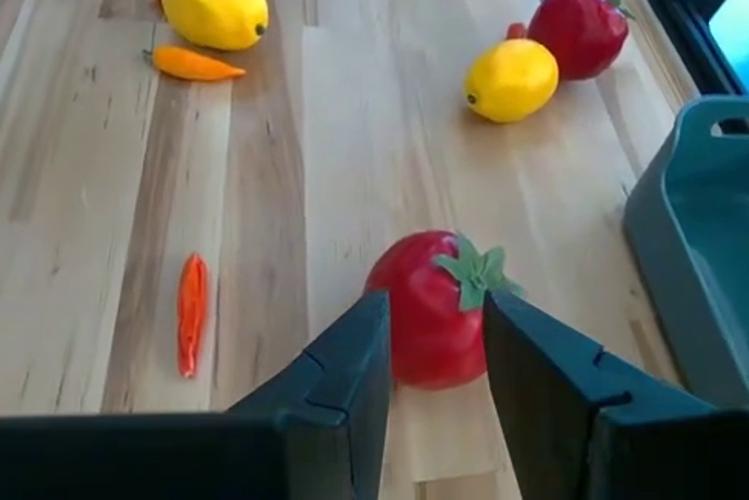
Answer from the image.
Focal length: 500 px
**Question:** Imagine looking back at the camera from the far side of the scene. Would the red fruit at (579,25) be on your left or right compared to the tomato at (431,270)?
(A) right
(B) left
**Answer:** (B)

**Question:** Suppose the red fruit at (579,25) was accidentally set down in the tomato at (431,270)'s spot. To return it, should it go left or right in this view?
(A) left
(B) right
**Answer:** (B)

**Question:** If the gripper slid straight sideways into the yellow lemon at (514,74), which side of the yellow lemon, as the camera sees it, would take the hit, left or right?
(A) right
(B) left
**Answer:** (B)

**Question:** Which would a lidar pulse from the camera bounce back from later: the tomato at (431,270) or the yellow lemon?
(A) the yellow lemon
(B) the tomato
**Answer:** (A)

